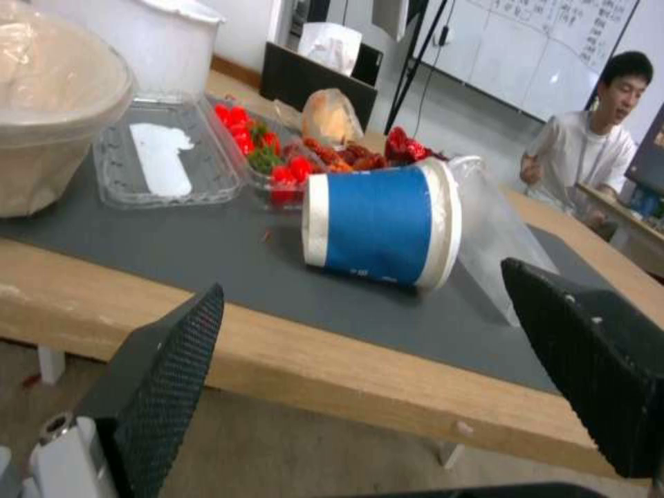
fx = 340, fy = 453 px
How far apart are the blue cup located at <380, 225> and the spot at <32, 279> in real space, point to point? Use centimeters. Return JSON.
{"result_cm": 20.7}
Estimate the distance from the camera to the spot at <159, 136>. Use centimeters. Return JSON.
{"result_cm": 33.2}
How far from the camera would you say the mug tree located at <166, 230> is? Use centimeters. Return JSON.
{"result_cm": null}
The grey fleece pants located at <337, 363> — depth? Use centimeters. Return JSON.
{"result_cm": null}
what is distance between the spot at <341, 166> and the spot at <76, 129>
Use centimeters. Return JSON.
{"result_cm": 25.8}
